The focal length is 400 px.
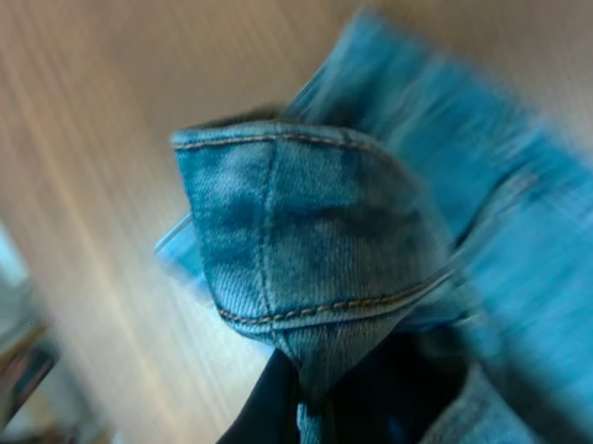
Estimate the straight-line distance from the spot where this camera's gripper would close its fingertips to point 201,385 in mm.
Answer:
207

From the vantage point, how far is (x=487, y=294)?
20.5 centimetres

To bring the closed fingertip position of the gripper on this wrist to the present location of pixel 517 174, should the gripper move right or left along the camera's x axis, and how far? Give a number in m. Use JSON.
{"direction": "right", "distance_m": 0.103}

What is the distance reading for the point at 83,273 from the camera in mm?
279

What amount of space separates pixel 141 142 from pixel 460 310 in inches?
8.10

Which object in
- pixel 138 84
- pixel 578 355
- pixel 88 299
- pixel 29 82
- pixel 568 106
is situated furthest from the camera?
pixel 88 299

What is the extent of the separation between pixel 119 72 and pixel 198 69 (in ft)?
0.166

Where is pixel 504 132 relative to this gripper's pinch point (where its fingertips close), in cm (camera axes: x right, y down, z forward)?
(9.5, -7.6, 9.0)

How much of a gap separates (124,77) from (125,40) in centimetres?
2.0

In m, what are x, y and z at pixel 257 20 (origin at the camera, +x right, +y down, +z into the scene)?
(-0.020, -0.104, 0.208)

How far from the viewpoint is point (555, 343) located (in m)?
0.202

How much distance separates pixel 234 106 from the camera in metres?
0.222

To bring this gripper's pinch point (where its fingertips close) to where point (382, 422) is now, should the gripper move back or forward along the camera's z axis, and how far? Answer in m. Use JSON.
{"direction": "back", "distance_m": 0.035}

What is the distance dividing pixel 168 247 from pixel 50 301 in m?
0.112

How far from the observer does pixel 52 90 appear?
0.825 feet

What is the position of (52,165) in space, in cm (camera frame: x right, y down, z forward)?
(-15.8, -3.6, 26.5)

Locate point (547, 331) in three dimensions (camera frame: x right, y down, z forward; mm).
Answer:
(131, 57, 202)

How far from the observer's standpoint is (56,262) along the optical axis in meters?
0.283

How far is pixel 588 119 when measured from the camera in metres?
0.177

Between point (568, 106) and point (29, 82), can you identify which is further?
point (29, 82)

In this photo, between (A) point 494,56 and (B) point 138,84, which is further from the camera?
(B) point 138,84

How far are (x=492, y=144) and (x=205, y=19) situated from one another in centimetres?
16.1

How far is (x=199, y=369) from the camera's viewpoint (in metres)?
0.272

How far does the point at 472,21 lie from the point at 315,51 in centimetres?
7.5

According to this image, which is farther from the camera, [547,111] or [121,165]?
[121,165]

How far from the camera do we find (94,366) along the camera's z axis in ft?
0.977

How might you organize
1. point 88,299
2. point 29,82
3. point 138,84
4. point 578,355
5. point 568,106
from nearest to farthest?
point 568,106 < point 578,355 < point 138,84 < point 29,82 < point 88,299
